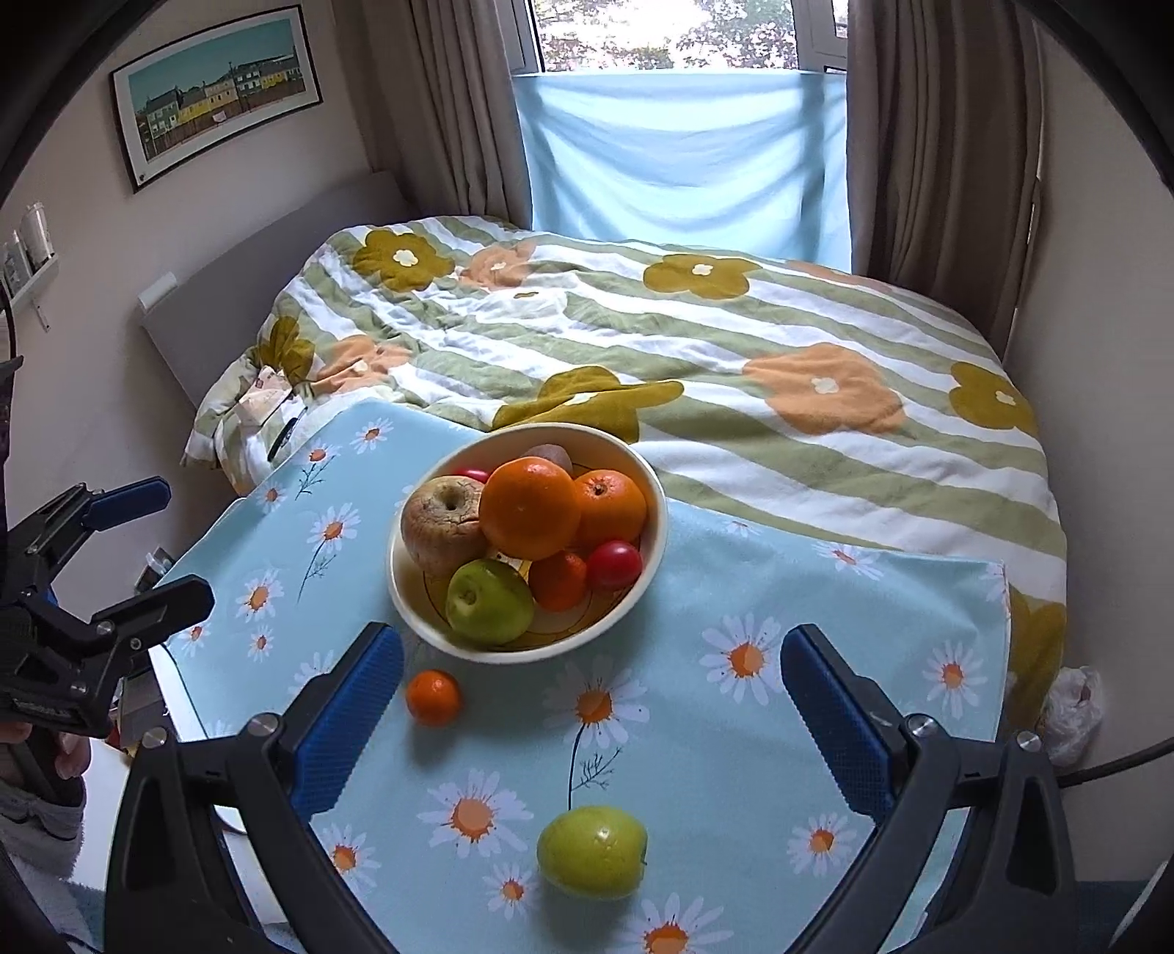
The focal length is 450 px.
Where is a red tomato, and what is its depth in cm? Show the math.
Location: (613, 565)
Edges: (587, 566), (643, 566)
Apparent size = 643 - 587 = 56 px
Physical size ≈ 3.4 cm
Depth = focal length × physical size / apparent size = 450 × 3.4 / 56 = 27.3 cm
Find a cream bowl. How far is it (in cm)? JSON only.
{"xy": [630, 598], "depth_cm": 25.3}
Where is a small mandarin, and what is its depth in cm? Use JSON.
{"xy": [433, 696], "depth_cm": 23.4}
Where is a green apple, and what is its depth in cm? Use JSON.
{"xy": [591, 850], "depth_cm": 15.6}
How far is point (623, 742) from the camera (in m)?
0.233
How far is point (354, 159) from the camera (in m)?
1.163
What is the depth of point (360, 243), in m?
1.050
